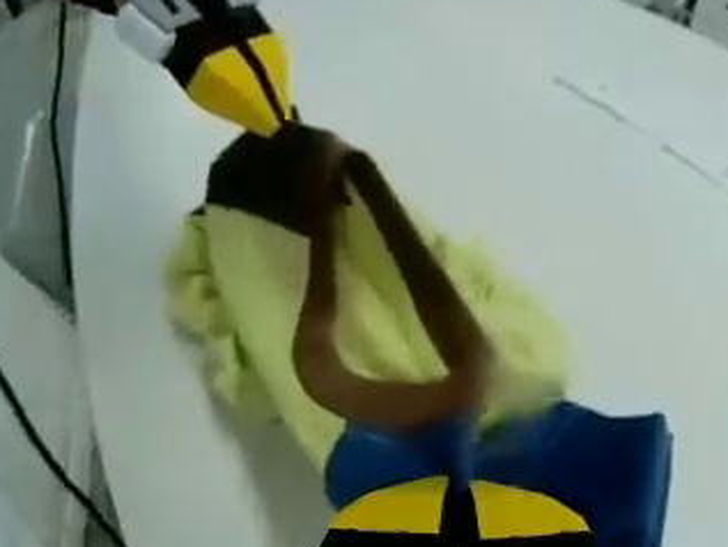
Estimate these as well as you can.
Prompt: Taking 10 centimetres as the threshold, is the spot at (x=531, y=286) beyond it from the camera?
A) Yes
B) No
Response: A

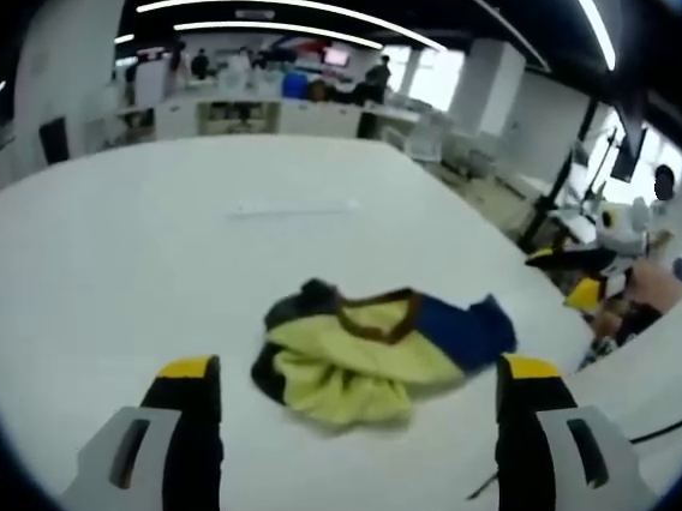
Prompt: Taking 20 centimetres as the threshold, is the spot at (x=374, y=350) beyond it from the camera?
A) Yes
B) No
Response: A

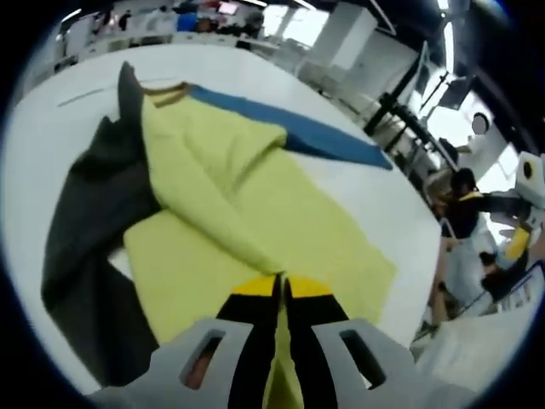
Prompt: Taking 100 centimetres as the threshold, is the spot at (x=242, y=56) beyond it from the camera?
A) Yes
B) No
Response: B

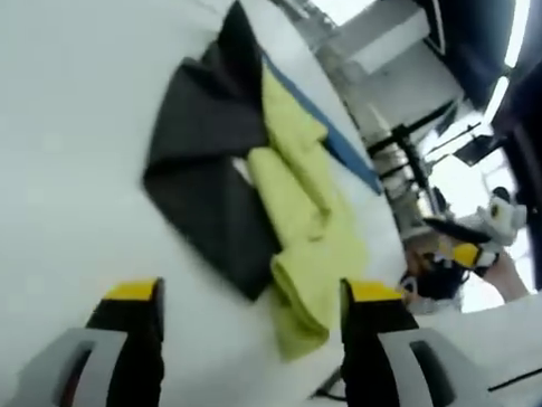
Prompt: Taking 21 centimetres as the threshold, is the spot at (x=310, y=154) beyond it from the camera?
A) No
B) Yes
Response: B

